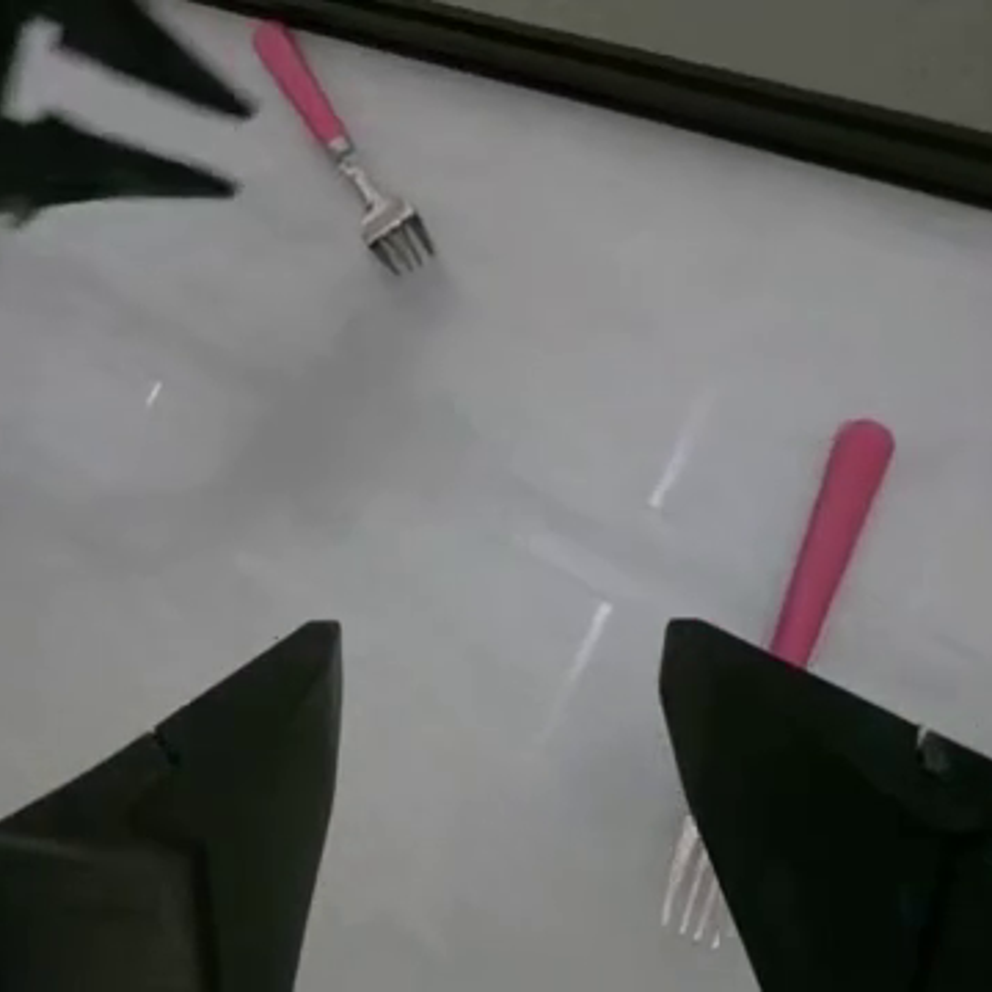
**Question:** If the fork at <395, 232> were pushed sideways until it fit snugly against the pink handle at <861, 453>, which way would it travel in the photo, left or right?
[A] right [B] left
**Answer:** [A]

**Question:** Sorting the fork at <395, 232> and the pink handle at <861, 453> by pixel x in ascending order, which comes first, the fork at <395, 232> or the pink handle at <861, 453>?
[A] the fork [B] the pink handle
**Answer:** [A]

